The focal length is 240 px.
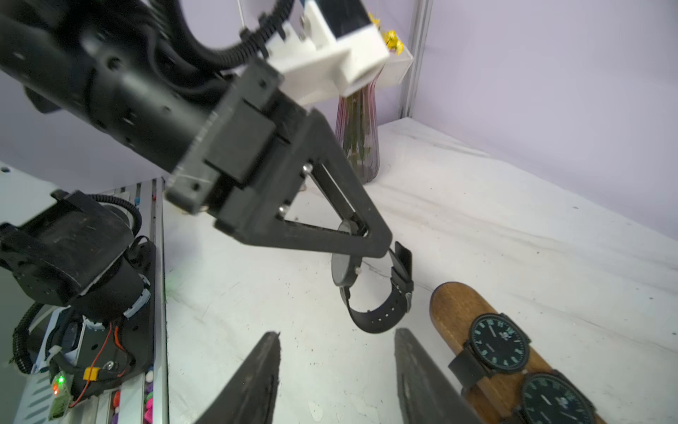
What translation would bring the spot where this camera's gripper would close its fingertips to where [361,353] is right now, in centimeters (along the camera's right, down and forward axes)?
(3.0, 10.4, 17.4)

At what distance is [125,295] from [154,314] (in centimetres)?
4.1

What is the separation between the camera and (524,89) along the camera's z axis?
50.6 centimetres

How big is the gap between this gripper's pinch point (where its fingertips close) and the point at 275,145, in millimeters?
82

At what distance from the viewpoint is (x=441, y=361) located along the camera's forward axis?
261mm

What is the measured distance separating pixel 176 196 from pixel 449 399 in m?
0.104

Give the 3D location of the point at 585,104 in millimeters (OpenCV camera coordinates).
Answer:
(459, -176, 433)

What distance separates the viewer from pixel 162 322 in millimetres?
302

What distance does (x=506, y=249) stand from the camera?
37.3 cm

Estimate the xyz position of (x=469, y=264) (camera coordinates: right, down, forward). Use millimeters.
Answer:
(201, 79, 354)

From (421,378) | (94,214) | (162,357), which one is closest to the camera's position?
(421,378)

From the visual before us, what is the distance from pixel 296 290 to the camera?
1.077 feet

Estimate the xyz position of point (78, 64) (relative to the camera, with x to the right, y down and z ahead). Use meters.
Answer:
(-0.107, -0.055, 0.098)

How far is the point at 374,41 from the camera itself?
0.462 feet

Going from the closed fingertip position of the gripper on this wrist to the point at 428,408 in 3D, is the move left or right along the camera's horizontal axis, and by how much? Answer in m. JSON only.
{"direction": "right", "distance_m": 0.025}

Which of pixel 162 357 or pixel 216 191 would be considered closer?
pixel 216 191

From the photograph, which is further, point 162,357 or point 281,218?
point 162,357

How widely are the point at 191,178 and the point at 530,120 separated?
2.164 feet

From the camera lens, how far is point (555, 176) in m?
0.502

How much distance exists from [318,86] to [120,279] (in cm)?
31.0

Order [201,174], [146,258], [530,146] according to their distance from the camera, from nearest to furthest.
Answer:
[201,174]
[146,258]
[530,146]

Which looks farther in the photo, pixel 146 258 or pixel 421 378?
pixel 146 258

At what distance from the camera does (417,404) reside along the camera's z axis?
0.074 metres

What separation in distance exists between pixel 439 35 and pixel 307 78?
0.677 m

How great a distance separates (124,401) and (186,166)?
301 mm

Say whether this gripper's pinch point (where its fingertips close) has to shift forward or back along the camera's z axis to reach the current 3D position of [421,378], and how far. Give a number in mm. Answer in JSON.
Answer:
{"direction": "back", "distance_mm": 27}

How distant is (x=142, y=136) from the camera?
109 millimetres
